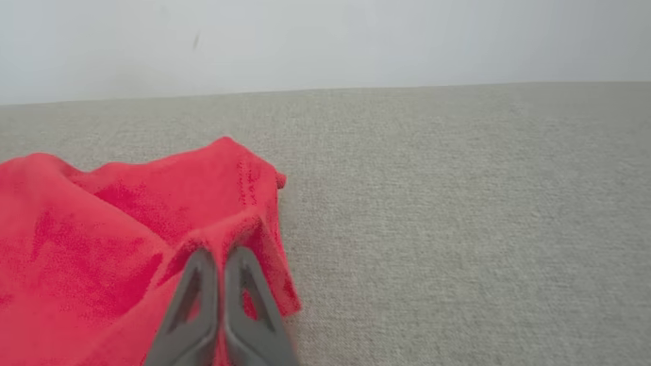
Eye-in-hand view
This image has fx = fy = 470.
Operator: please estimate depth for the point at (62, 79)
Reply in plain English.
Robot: The point at (62, 79) is at a depth of 55.2 centimeters.
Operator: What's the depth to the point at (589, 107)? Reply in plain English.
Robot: The point at (589, 107) lies at roughly 37.2 centimeters from the camera.
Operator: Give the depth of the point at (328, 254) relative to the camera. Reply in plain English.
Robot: Seen from the camera, the point at (328, 254) lies at a depth of 22.3 centimeters.
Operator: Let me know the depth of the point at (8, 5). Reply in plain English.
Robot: The depth of the point at (8, 5) is 50.6 centimeters.
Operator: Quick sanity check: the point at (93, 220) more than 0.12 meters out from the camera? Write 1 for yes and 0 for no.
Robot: 1
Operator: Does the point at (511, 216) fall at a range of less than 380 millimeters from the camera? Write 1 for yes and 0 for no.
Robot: 1
